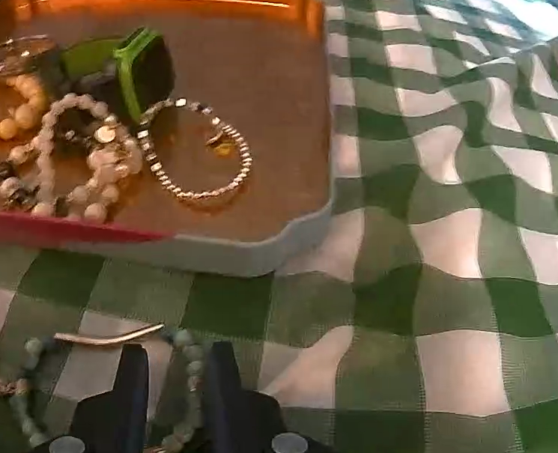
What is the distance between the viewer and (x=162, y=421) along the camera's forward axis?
118mm

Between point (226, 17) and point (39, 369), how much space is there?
0.871 ft

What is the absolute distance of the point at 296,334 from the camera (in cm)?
14.0

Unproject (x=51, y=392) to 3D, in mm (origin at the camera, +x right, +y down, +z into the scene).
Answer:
(-66, 50, 118)

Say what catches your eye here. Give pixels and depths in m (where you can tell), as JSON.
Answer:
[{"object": "green-and-white checked cloth", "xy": [517, 256], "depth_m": 0.173}, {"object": "green watch", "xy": [132, 69], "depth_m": 0.180}, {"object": "silver bar", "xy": [110, 341]}, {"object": "copper tray", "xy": [255, 46], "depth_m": 0.272}]

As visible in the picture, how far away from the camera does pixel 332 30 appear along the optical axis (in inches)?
11.54

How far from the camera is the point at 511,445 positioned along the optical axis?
0.371 feet

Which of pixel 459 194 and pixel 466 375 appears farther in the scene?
pixel 459 194

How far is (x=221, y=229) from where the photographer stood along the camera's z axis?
0.17m

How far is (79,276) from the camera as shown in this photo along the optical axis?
0.479 feet

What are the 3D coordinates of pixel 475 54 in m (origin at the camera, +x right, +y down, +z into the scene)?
(0.149, -0.123, 0.300)

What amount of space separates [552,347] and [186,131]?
176mm

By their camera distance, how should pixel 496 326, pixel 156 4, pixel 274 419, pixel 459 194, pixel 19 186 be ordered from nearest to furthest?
pixel 274 419 < pixel 496 326 < pixel 19 186 < pixel 459 194 < pixel 156 4

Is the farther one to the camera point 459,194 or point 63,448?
point 459,194

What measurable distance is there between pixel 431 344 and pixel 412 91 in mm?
161

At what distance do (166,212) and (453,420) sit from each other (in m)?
0.12

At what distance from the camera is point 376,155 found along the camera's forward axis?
203 millimetres

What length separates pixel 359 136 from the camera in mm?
213
